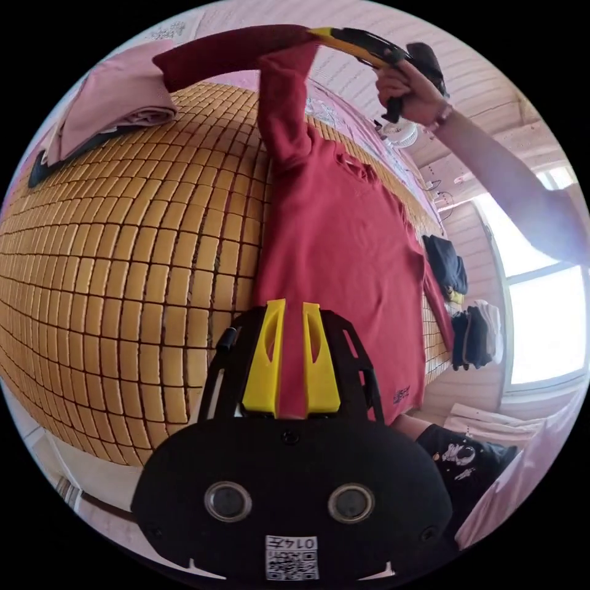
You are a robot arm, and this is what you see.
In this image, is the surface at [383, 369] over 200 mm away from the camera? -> Yes
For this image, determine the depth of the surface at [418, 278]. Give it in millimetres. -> 404 mm
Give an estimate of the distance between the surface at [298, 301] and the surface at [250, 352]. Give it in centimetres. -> 13.0 cm
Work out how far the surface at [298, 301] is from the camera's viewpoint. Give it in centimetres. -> 20.6 cm
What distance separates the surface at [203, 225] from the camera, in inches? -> 6.6 in
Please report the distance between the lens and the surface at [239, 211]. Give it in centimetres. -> 19.5 cm
